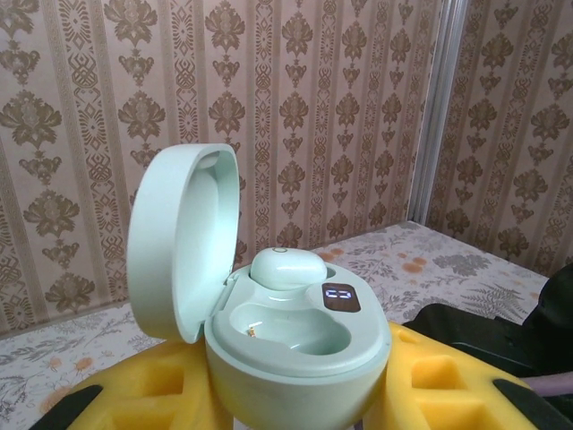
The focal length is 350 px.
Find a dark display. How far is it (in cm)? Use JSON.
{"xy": [340, 296], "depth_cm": 8.4}
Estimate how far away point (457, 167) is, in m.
0.888
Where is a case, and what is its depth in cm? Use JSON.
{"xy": [299, 355], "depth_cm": 6.1}
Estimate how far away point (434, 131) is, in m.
0.904
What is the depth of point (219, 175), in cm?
9.7
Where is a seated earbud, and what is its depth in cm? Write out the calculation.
Location: (286, 267)
Endpoints: (250, 269), (326, 269)
Size in the image = 326 - 250 = 76 px
Physical size ~ 2.1 cm
Depth = focal length * physical size / size in the image = 350 * 2.1 / 76 = 9.7 cm
